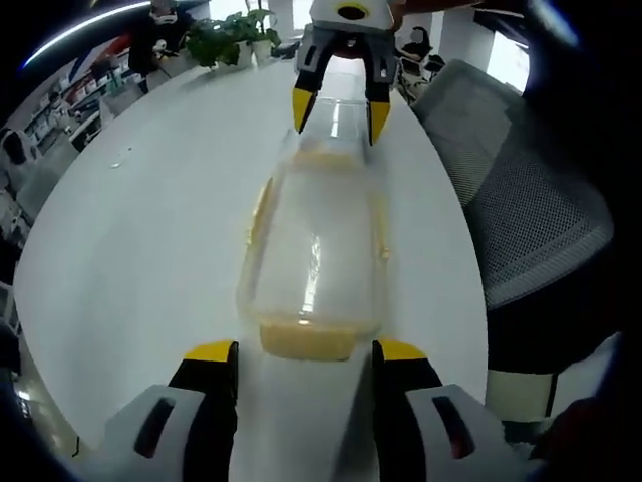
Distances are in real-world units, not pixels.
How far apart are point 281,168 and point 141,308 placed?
0.694 ft

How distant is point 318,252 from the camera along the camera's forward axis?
0.174 meters

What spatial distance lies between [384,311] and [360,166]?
166 mm

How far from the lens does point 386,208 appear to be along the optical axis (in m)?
0.200

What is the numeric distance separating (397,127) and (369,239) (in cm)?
24.2

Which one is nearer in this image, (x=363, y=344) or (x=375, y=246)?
(x=363, y=344)

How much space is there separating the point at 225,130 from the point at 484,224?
1.312ft

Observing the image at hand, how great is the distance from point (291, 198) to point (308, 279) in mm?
87

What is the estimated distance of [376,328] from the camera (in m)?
0.141

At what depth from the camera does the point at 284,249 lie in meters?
0.176

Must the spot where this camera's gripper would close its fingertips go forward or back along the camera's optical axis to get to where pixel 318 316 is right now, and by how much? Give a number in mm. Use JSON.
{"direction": "forward", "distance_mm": 23}

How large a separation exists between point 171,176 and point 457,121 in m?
0.475

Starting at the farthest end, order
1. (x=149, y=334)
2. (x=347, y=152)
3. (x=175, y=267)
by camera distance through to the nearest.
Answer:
(x=347, y=152), (x=175, y=267), (x=149, y=334)

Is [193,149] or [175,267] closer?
[175,267]

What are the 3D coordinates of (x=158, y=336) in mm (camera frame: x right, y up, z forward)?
(-134, -80, 131)

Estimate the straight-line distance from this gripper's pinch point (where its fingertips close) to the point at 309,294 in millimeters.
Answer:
34

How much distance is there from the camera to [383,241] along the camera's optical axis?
180 mm

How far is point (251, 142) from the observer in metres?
0.266

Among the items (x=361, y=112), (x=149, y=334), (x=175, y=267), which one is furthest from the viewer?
(x=361, y=112)

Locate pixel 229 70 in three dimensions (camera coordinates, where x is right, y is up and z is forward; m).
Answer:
(-0.360, 0.710, 0.606)

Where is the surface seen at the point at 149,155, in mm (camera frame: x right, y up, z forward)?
(-309, 163, 279)

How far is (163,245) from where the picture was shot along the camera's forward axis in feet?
0.582

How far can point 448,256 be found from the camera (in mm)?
172

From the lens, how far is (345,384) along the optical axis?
121 millimetres

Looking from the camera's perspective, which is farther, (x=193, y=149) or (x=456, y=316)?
(x=193, y=149)

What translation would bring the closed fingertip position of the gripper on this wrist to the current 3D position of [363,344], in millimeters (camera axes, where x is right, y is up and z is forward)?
(36, -21, 11)

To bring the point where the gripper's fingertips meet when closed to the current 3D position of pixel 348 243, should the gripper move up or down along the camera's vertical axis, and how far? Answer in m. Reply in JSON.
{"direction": "up", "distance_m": 0.050}
